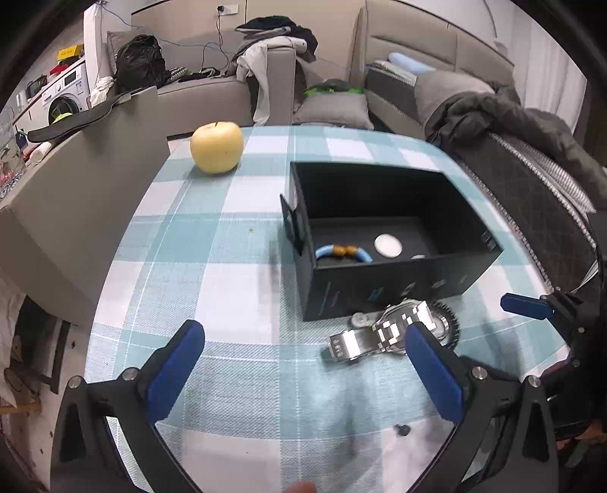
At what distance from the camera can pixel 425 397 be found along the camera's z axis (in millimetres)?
142

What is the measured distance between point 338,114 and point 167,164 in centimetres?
118.4

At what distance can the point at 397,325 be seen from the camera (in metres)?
0.161

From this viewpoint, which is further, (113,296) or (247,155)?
(247,155)

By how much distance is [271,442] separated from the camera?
0.395ft

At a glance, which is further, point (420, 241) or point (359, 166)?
point (420, 241)

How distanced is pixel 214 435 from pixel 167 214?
24.1 centimetres

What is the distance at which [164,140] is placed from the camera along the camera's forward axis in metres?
0.359

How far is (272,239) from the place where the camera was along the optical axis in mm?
231

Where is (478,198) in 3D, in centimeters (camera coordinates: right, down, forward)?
(32.6, -11.2, 33.3)

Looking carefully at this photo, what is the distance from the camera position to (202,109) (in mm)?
1010

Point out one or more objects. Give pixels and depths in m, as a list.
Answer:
- white disc (387, 245): 0.231 m
- yellow apple (217, 147): 0.255 m
- watch (383, 334): 0.157 m

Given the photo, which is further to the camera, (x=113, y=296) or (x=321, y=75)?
(x=321, y=75)

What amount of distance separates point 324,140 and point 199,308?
1.166 feet

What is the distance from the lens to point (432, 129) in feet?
2.111

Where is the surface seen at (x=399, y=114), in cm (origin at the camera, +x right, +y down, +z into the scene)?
(51.3, -76.6, 99.2)

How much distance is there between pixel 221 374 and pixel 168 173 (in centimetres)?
30.8

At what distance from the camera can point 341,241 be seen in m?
0.233
